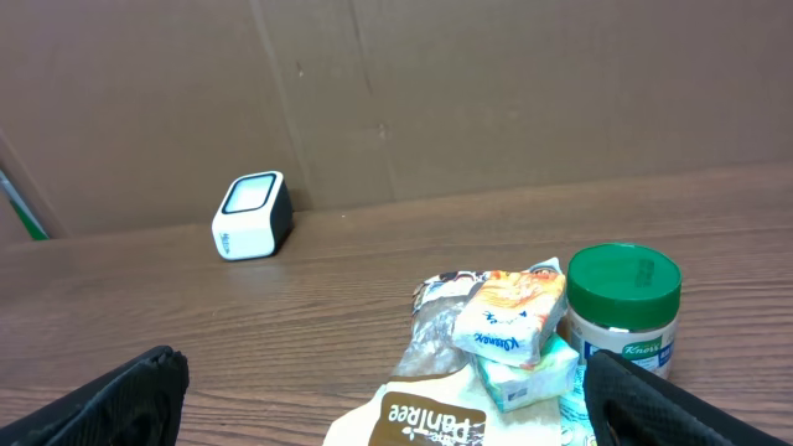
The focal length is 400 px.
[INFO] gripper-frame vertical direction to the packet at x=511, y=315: Down
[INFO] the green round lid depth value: 0.255 metres
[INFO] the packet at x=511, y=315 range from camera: 0.233 metres
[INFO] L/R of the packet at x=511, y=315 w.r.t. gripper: Right
